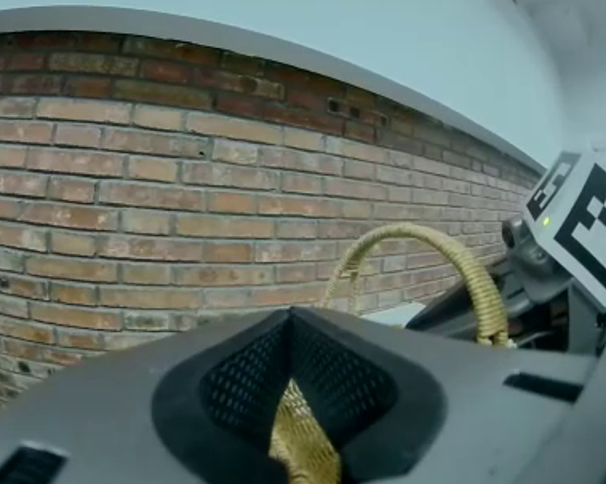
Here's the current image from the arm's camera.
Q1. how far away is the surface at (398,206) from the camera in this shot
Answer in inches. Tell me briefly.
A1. From the lens, the surface at (398,206) is about 30.7 inches away.

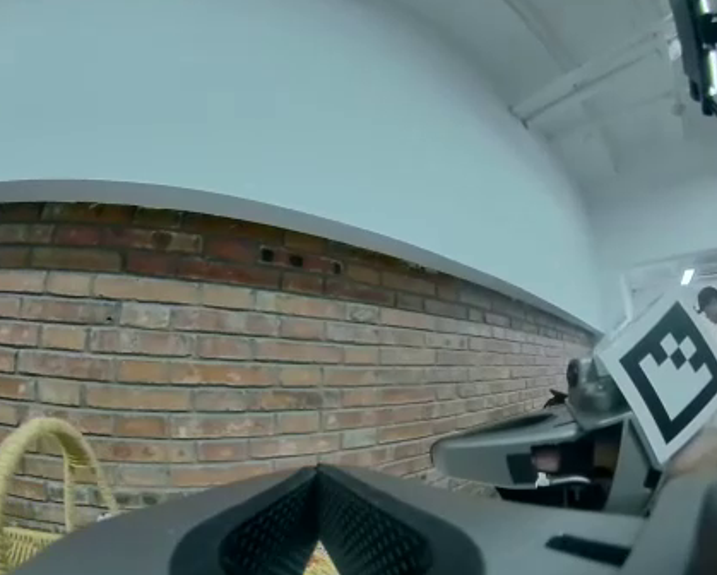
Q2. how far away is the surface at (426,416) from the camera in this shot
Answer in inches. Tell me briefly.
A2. From the lens, the surface at (426,416) is about 31.0 inches away.

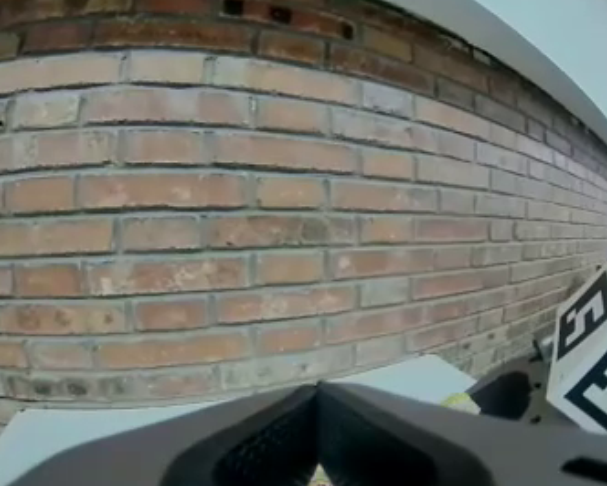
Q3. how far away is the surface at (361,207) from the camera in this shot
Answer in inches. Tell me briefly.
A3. From the lens, the surface at (361,207) is about 18.1 inches away.

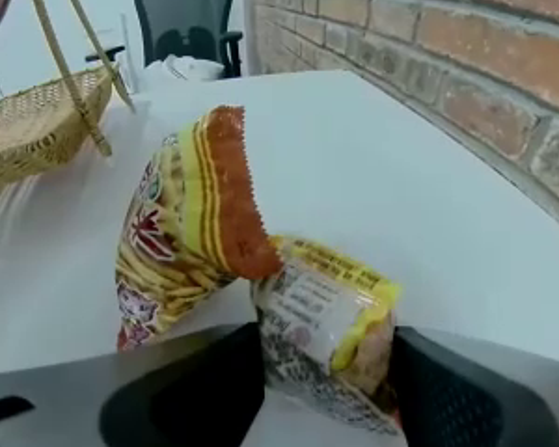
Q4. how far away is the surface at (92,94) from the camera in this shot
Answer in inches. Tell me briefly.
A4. From the lens, the surface at (92,94) is about 9.1 inches away.

